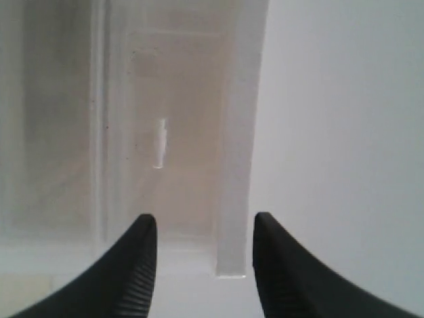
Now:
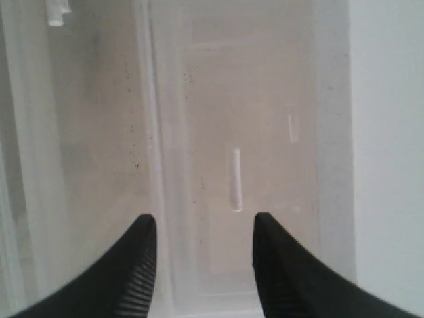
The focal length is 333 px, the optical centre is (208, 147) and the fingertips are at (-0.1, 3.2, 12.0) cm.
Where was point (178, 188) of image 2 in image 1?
[114, 145]
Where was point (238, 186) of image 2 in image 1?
[161, 149]
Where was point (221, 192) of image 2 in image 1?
[149, 153]
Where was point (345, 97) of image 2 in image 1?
[253, 88]
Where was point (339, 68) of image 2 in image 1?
[251, 64]
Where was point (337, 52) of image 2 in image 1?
[252, 51]
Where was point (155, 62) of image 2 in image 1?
[107, 39]
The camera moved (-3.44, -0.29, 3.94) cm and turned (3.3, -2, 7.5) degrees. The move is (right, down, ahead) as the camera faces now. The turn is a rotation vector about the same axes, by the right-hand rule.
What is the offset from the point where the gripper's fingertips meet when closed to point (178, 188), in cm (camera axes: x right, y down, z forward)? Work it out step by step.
Same point in image 1: (114, 145)
Lens distortion: small
Corrected for the turn = (114, 145) rotated by (-3.3, 2, -7.5) degrees = (128, 176)
Parallax in x = 128 − 178 = -50 px
Pixels from centre = 128 − 208 = -80 px
Depth = (focal length × move right − pixels from centre × move ahead) ÷ parallax = (333 × (-3.44) − (-80) × 3.94) ÷ (-50) = (-1145.52 − (-315.2)) ÷ (-50) = -830.32 ÷ (-50) = 16.6 cm
Right of the camera = (x − centre x) × depth ÷ focal length = (178 − 208) × 16.6 ÷ 333 = -1.5 cm
Down from the camera = (y − centre y) × depth ÷ focal length = (188 − 147) × 16.6 ÷ 333 = 2.0 cm
From the fingertips = (right, down, depth) − fingertips = (-1.5, 2.0, 16.6) − (-0.1, 3.2, 12.0) = (-1.4, -1.2, 4.6) cm
Would the fingertips close on that exact spot? no
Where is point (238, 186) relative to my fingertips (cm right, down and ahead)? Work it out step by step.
Same point in image 1: (161, 149)
Lens distortion: small
Corrected for the turn = (161, 149) rotated by (-3.3, 2, -7.5) degrees = (175, 173)
Parallax in x = 175 − 238 = -63 px
Pixels from centre = 175 − 208 = -33 px
Depth = (focal length × move right − pixels from centre × move ahead) ÷ parallax = (333 × (-3.44) − (-33) × 3.94) ÷ (-63) = (-1145.52 − (-130.02)) ÷ (-63) = -1015.5 ÷ (-63) = 16.1 cm
Right of the camera = (x − centre x) × depth ÷ focal length = (238 − 208) × 16.1 ÷ 333 = 1.5 cm
Down from the camera = (y − centre y) × depth ÷ focal length = (186 − 147) × 16.1 ÷ 333 = 1.9 cm
From the fingertips = (right, down, depth) − fingertips = (1.5, 1.9, 16.1) − (-0.1, 3.2, 12.0) = (1.6, -1.3, 4.1) cm
Would the fingertips close on that exact spot? no
